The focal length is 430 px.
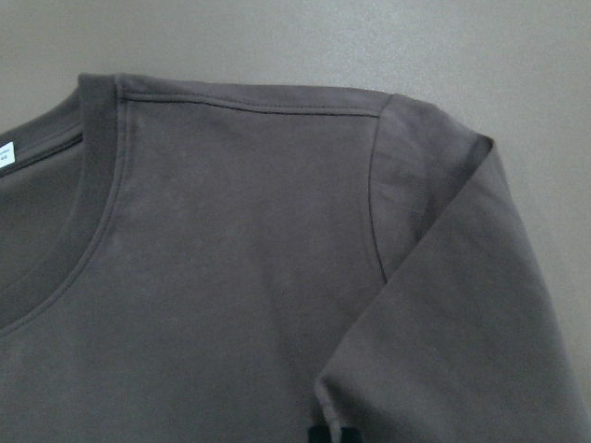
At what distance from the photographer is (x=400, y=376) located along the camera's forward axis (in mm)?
168

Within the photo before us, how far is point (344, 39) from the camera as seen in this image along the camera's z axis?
0.694 feet

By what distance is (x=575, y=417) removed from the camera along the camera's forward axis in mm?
156

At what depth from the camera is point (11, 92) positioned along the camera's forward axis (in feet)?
0.740

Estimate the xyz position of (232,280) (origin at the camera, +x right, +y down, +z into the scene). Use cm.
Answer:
(-2.8, 2.7, 19.4)

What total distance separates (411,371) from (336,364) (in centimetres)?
2.9

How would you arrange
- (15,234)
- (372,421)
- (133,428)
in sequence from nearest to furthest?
(372,421), (133,428), (15,234)

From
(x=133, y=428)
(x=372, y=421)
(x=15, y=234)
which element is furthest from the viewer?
(x=15, y=234)

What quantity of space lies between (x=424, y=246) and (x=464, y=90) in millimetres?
77

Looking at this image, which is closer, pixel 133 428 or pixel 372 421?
pixel 372 421

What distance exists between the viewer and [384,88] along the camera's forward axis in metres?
0.204

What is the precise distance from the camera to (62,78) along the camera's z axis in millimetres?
224

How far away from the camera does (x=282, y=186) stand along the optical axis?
20.0 cm

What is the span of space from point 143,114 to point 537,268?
191mm

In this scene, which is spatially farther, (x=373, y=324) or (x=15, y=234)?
(x=15, y=234)

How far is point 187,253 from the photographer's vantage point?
0.651ft

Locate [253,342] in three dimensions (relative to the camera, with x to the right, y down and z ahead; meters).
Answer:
(-0.018, 0.052, 0.187)

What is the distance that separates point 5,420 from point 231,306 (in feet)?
0.373

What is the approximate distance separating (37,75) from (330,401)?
0.217 m

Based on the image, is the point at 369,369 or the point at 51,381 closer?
the point at 369,369

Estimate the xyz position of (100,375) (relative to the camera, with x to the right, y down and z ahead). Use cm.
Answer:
(-8.7, 6.8, 19.2)

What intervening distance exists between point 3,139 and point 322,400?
0.664 ft

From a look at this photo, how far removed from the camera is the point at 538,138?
0.191 metres
